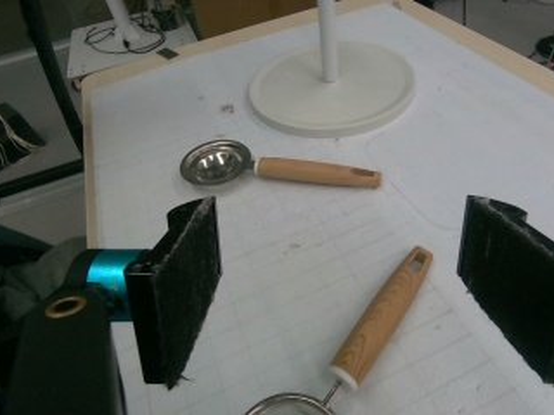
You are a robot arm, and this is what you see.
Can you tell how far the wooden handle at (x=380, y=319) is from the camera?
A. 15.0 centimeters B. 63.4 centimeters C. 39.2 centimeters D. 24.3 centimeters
D

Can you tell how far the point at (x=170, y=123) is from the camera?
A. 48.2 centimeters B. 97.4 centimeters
A

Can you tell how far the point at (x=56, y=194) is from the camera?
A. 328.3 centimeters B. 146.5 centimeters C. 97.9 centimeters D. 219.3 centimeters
B

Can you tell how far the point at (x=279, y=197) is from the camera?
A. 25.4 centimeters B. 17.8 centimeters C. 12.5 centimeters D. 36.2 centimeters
D

